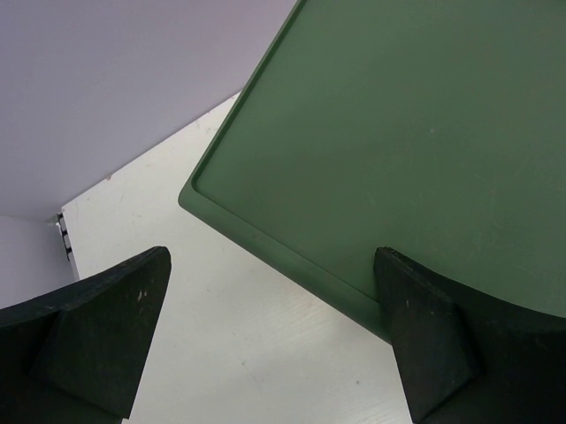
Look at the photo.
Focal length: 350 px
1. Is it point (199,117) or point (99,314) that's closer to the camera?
Point (99,314).
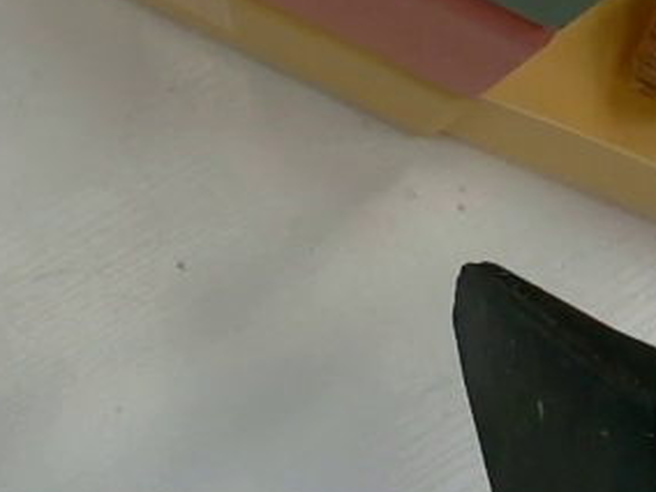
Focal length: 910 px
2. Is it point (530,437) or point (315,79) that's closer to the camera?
Point (530,437).
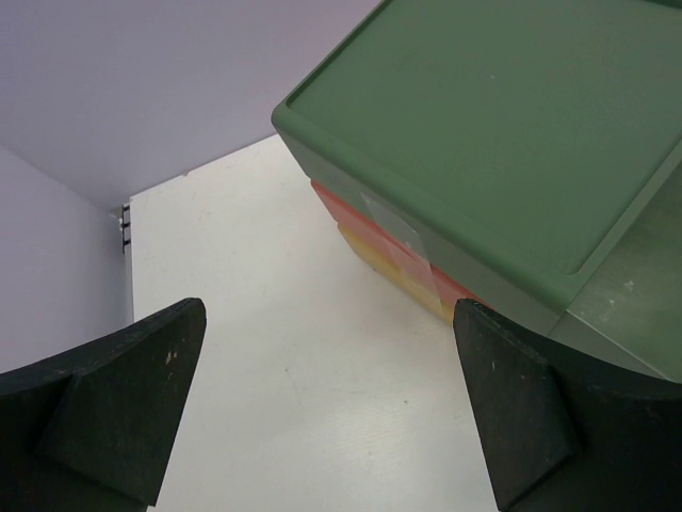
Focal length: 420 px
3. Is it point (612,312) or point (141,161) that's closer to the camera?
Point (612,312).
